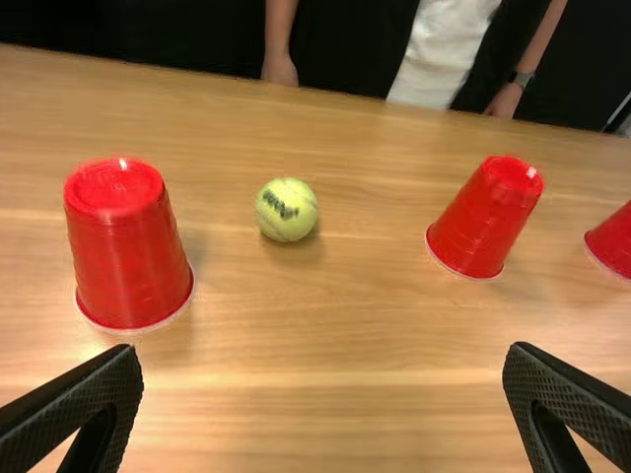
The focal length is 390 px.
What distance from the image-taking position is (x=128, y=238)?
0.257m

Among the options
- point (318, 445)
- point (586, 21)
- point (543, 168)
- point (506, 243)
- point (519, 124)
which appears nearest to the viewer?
point (318, 445)

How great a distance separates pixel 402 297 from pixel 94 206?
279mm

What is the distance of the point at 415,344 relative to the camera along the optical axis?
1.145 ft

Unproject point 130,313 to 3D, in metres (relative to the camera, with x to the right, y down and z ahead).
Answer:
(-0.145, 0.061, 0.296)

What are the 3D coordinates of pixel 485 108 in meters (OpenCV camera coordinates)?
(0.334, -0.252, 0.767)

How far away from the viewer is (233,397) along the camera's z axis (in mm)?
285

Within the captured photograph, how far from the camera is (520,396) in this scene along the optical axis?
0.246 ft

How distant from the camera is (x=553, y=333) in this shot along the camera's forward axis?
390 millimetres

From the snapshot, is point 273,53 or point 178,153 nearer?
point 178,153

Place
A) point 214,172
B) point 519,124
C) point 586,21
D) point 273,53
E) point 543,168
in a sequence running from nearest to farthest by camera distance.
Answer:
point 214,172 → point 543,168 → point 273,53 → point 519,124 → point 586,21

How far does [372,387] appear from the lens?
312mm

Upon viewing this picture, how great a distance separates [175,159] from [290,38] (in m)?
0.356

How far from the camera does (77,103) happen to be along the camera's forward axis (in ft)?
1.653

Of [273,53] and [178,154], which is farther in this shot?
[273,53]

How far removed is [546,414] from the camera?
0.067 m

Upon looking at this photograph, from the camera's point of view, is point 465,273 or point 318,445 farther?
point 465,273

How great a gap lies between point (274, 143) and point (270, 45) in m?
0.253

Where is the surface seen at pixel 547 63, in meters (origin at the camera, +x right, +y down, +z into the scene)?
(0.506, -0.379, 0.844)

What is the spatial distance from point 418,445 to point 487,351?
0.120 metres

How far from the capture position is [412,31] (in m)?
0.629

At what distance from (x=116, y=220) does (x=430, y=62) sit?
1.980 ft

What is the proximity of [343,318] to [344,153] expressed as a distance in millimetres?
273
